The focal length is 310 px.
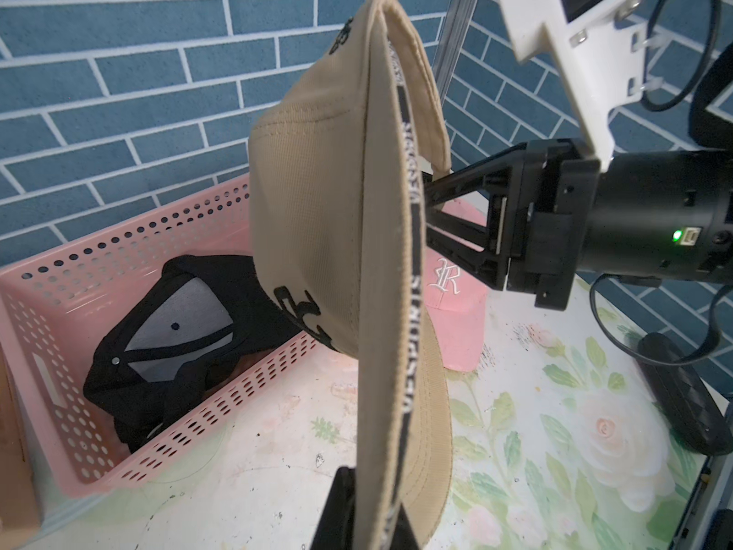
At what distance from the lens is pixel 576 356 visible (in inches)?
18.45

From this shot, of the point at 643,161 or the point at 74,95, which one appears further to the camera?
the point at 74,95

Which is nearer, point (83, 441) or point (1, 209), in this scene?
point (83, 441)

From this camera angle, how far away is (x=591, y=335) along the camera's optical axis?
0.50 m

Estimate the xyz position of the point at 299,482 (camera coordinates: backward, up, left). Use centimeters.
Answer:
(-31.6, -20.8, 7.1)

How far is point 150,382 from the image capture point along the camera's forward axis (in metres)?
0.31

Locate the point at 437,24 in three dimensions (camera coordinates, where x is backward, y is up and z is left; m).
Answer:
(-0.609, 0.437, -0.132)

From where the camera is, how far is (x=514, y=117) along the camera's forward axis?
1.997 feet

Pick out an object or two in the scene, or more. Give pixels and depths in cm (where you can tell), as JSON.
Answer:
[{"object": "pink basket", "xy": [28, 305], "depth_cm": 32.3}, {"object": "lettered black band", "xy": [413, 294]}, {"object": "black cap", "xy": [181, 343], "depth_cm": 36.7}, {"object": "pink cap", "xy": [456, 305], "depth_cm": 42.3}]

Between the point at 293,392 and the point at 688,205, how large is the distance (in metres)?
0.36

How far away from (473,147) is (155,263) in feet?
2.10

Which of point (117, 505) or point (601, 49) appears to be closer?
point (601, 49)

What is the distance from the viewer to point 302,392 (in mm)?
369

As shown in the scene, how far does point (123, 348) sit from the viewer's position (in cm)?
33.8

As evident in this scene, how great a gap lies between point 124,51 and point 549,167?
436mm

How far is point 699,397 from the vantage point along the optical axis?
0.42m

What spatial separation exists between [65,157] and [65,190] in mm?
43

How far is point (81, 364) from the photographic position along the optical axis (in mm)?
341
